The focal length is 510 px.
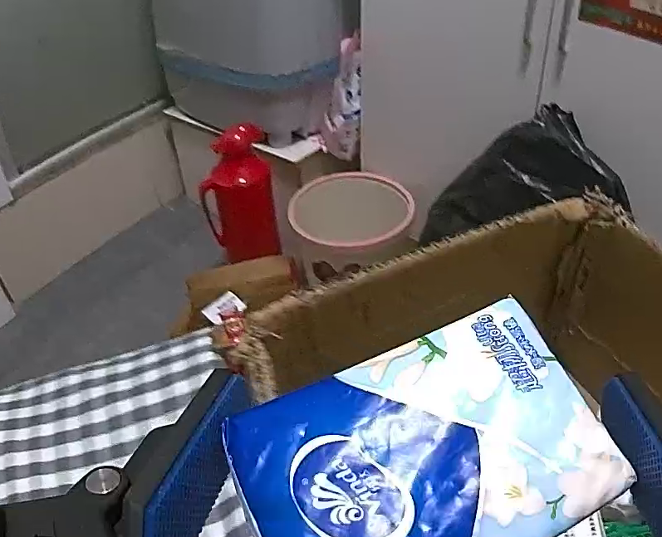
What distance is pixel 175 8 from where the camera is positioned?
39.11 inches

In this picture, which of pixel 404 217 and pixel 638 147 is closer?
pixel 638 147

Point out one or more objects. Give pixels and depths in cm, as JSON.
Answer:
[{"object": "open cardboard box", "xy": [653, 319], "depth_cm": 26.2}, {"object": "black bag", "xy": [528, 170], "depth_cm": 67.4}, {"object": "white cabinet", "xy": [570, 29], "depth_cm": 60.7}, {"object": "pink bin", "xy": [354, 212], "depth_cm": 98.4}, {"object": "red thermos", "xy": [237, 195], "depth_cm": 95.5}]

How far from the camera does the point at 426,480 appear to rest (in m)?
0.087

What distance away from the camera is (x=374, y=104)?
0.931 metres

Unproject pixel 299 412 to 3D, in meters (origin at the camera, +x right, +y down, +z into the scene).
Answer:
(-0.007, 0.028, 0.099)

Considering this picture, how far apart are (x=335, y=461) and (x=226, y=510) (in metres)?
0.200

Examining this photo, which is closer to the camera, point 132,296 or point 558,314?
point 558,314

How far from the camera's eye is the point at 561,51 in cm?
63.6

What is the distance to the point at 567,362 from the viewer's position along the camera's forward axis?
1.151ft

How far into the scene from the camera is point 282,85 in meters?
0.935

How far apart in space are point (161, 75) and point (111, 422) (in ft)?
3.748

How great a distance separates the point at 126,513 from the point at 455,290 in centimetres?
22.9

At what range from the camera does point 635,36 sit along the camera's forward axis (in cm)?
54.7

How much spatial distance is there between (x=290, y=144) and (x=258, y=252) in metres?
0.233

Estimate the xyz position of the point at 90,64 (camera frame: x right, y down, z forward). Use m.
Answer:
(-0.595, -0.466, 1.061)

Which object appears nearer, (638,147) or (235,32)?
(638,147)

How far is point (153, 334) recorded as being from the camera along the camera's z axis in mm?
1061
